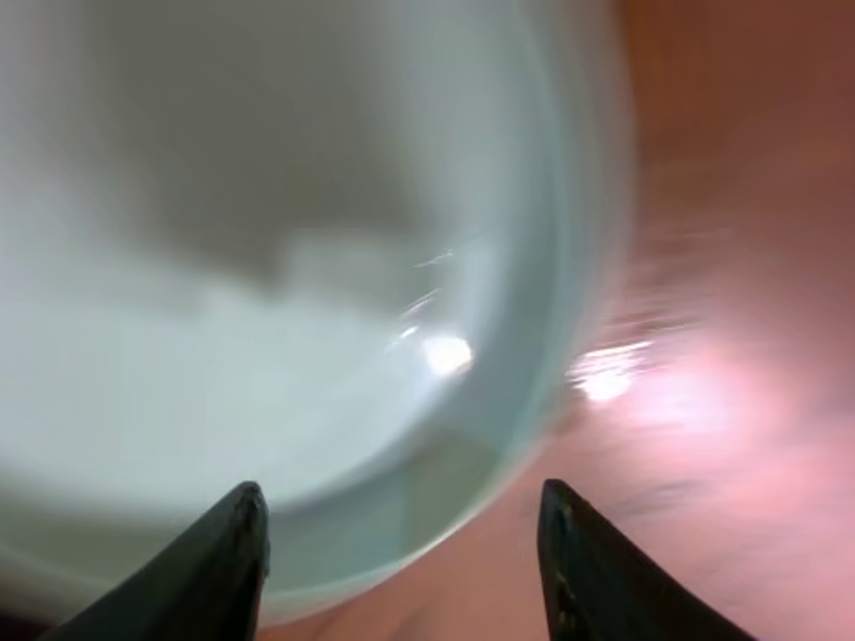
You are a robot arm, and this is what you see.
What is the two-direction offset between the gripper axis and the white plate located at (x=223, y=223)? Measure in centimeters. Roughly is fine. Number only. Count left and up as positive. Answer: +4, +4
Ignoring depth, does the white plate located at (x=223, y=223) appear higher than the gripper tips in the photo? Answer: yes
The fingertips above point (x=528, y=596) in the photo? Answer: yes
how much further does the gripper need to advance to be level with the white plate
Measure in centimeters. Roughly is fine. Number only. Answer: 5
